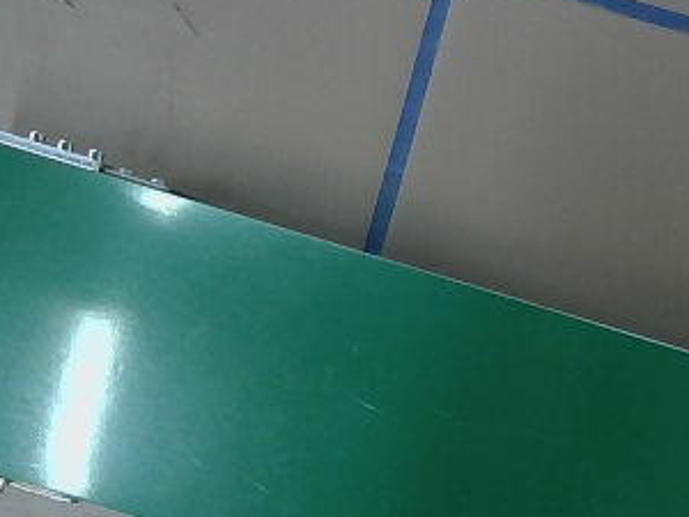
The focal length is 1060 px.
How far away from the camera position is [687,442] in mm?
489

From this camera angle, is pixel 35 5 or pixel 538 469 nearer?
pixel 538 469

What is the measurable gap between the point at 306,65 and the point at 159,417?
0.204 metres

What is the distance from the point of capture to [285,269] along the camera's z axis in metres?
0.501

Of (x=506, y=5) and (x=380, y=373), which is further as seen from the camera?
(x=506, y=5)

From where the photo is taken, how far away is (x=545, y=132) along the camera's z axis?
1.866ft

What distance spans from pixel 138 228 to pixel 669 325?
281 millimetres

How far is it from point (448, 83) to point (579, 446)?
0.206 meters

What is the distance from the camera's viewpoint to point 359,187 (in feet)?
1.877

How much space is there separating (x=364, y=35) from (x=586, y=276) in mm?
176

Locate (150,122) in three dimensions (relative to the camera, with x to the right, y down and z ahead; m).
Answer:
(-0.103, -0.072, 0.578)

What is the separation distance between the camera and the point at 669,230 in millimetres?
564

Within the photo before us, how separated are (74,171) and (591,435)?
272 millimetres

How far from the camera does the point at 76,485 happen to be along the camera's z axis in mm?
502

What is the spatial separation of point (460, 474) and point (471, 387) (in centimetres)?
4.1

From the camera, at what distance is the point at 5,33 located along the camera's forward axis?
1.913 ft

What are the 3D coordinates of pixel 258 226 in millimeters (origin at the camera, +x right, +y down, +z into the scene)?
(-40, -15, 503)

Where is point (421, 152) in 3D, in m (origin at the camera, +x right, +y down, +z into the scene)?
(0.041, -0.057, 0.571)

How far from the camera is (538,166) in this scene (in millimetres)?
568

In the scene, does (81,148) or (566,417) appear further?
(81,148)

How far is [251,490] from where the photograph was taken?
498 mm
